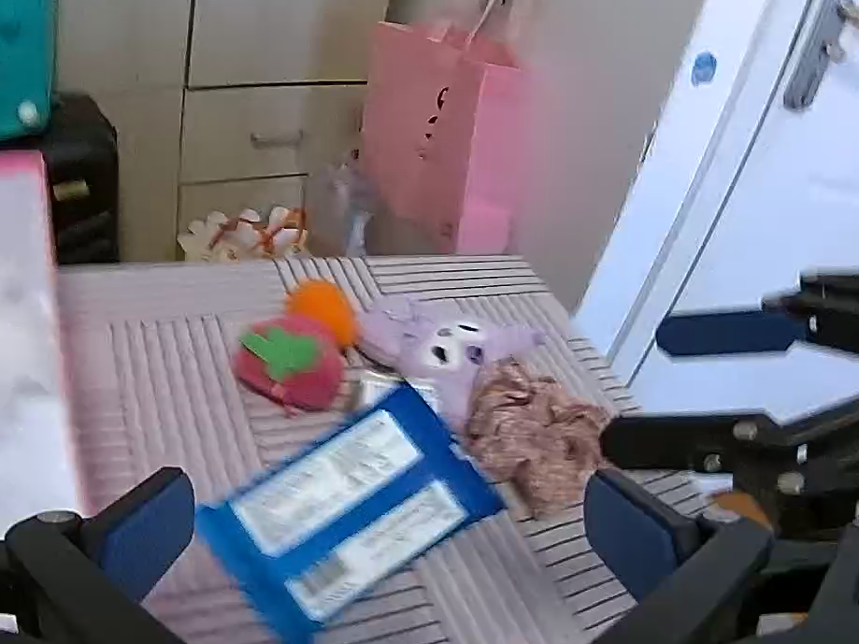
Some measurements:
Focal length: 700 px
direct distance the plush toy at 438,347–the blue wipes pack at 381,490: 0.127m
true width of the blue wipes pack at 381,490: 0.071m
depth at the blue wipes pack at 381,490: 0.327m
